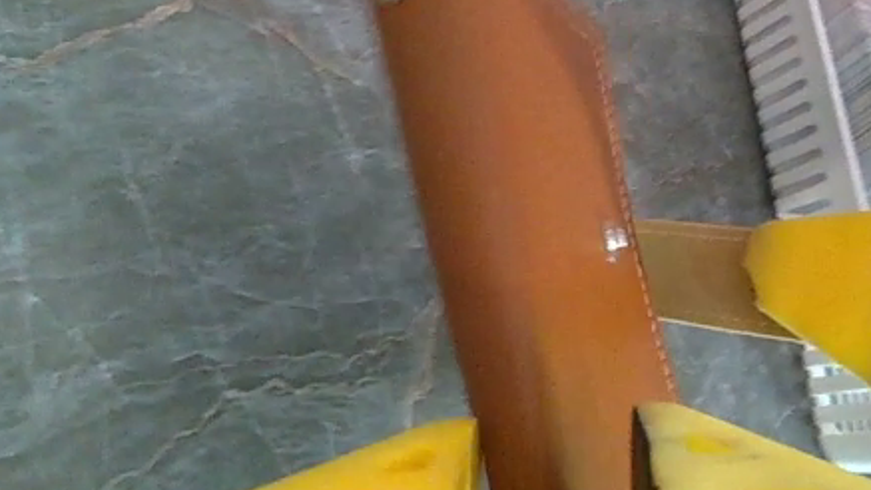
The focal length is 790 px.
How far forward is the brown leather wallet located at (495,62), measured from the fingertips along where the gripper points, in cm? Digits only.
2.2
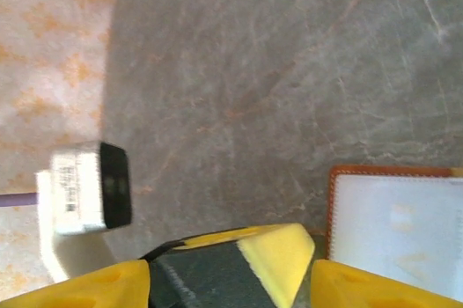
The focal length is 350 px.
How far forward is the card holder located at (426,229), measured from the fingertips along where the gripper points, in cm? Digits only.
3.7
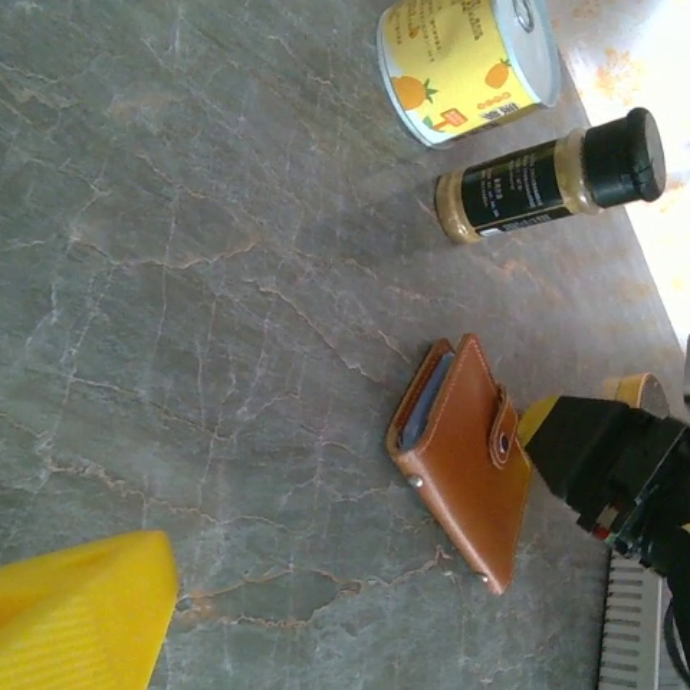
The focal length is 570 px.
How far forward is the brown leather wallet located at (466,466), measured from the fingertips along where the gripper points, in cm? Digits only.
13.3
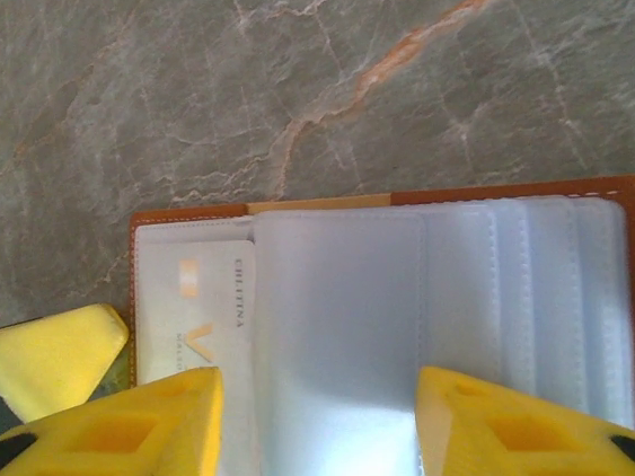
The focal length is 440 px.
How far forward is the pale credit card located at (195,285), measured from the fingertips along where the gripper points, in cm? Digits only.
3.9
